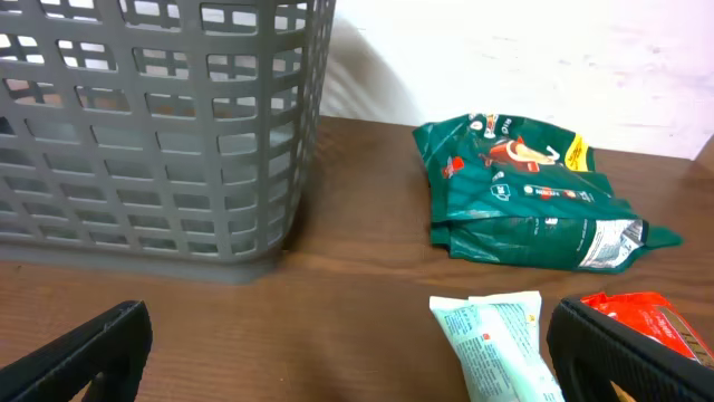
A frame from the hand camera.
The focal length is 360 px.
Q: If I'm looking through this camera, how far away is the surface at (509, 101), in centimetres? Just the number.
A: 58.5
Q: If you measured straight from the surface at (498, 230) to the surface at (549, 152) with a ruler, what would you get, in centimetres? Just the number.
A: 17.4
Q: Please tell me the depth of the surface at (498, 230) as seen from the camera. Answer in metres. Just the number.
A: 0.332
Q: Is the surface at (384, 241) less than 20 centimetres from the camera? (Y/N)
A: N
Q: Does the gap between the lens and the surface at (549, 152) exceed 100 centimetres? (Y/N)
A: N
